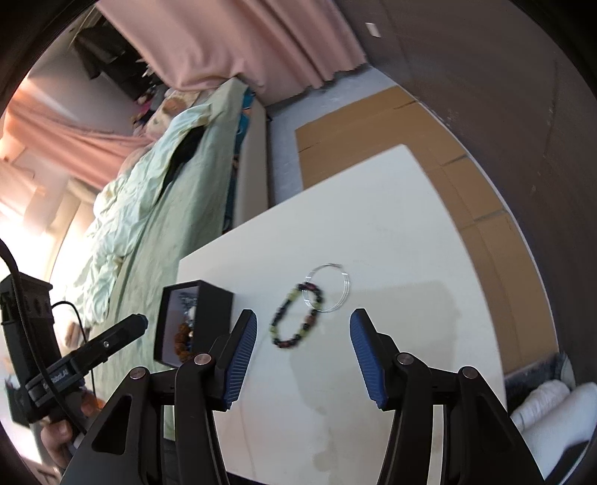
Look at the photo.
I want to know how far the surface at column 384, row 373 is from the camera. Answer in centimetres. 6.9
I want to know how far the surface at column 264, row 339 is from the camera. Answer in centimetres. 24.6
I want to know how far the surface at column 244, row 80 is from the camera. Answer in centimetres. 113.7
I want to know how far the surface at column 388, row 164 is from the camera. Answer in centimetres. 24.2
I want to know how far the surface at column 228, row 440 is from the camera. Answer in centimetres. 20.9
I want to know how far the surface at column 174, row 337 is from the camera. Answer in centimetres. 28.9
How far is the surface at column 174, row 119 from me, looking through this camera, in centimetres? 68.0
Compute the norm of the vector from the surface at column 264, row 339 to the surface at column 174, row 119. Answer in centimetres. 88.9
